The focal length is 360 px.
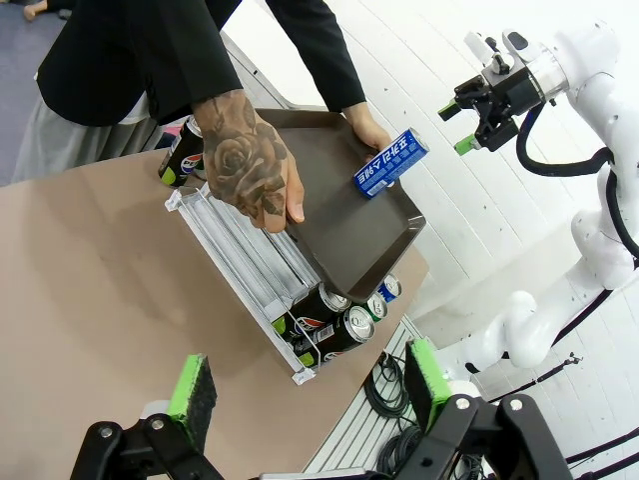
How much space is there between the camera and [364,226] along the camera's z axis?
56.7 cm

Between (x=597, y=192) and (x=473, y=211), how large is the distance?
73.0cm

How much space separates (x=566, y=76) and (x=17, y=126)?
82.23 inches

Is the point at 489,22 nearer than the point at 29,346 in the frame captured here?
No

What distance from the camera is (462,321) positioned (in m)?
2.142

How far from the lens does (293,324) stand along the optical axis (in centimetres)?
54.4

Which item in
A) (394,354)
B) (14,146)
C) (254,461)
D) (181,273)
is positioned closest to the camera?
(254,461)

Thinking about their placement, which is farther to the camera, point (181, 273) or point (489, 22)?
point (489, 22)

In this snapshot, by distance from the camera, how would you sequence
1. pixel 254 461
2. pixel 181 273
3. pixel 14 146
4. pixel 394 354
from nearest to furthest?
pixel 254 461 → pixel 181 273 → pixel 394 354 → pixel 14 146

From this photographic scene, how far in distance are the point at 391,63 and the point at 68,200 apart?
1864 millimetres

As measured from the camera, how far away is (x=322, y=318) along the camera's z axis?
52.0 cm

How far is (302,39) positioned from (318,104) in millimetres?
651

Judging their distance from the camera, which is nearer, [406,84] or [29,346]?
[29,346]

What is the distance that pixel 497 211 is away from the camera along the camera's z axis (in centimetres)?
183.4

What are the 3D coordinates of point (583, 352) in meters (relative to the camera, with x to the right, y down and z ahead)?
(1.620, 0.661, 1.718)

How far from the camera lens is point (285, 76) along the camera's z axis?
1.265 metres

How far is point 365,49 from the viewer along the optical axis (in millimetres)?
1888

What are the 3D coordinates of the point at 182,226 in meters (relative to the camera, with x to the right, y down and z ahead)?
(-0.229, -0.030, 0.582)

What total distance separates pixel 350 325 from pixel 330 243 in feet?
0.402

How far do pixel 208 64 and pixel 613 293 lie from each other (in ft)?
7.281

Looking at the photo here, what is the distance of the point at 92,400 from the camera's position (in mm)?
347

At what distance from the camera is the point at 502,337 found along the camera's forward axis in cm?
88.2

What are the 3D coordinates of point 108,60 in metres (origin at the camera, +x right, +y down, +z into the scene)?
(-0.385, -0.336, 0.526)
